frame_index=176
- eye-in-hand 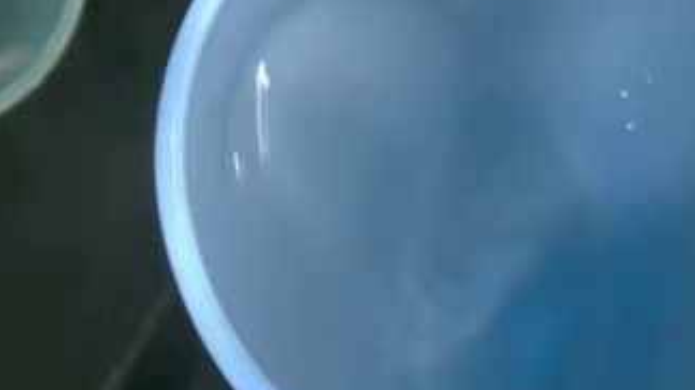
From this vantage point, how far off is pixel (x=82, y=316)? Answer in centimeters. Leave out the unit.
24.3
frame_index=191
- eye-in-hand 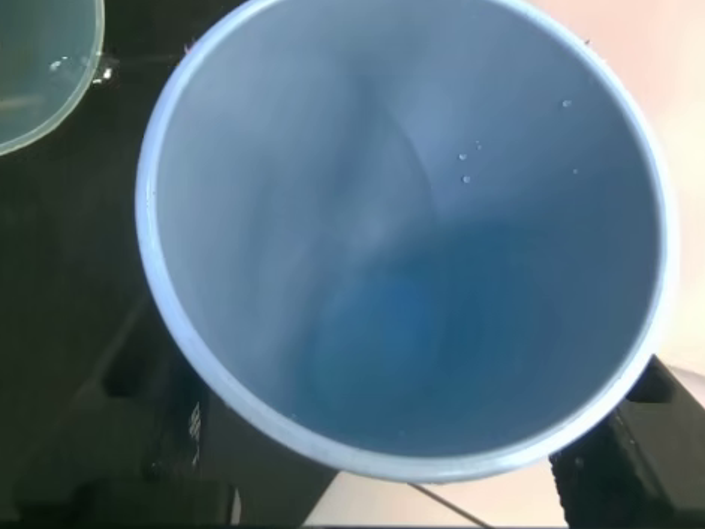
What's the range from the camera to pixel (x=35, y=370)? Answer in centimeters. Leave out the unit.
21.8
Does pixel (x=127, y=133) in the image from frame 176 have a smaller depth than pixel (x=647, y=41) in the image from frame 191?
Yes.
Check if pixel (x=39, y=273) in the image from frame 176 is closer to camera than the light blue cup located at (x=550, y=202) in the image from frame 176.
No.
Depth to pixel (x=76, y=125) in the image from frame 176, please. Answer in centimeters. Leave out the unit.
23.8
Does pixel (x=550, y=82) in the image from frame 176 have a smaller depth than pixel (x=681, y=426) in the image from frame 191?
No.
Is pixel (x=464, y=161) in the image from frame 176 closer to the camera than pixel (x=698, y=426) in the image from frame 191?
No.
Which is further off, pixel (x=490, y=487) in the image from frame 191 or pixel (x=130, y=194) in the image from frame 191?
pixel (x=490, y=487) in the image from frame 191
